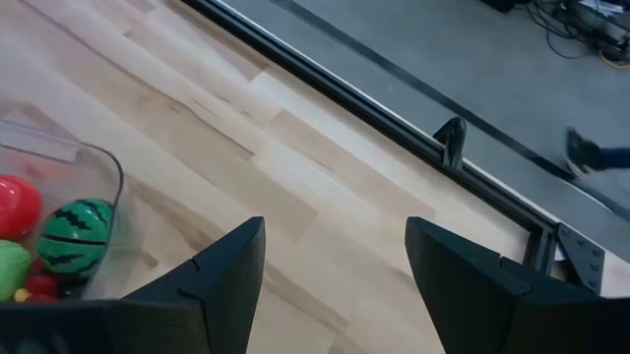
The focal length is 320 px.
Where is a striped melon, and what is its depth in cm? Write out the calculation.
Position in the image: (76, 231)
Endpoints: (61, 274), (88, 199)
Span in pixels = √((88 − 61)² + (274 − 199)²) = 80 px
True span ≈ 5.7 cm
Depth = focal length × true span ÷ span in pixels = 320 × 5.7 ÷ 80 = 22.8 cm
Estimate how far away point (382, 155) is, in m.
0.396
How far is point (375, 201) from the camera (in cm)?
36.7
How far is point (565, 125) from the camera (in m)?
1.835
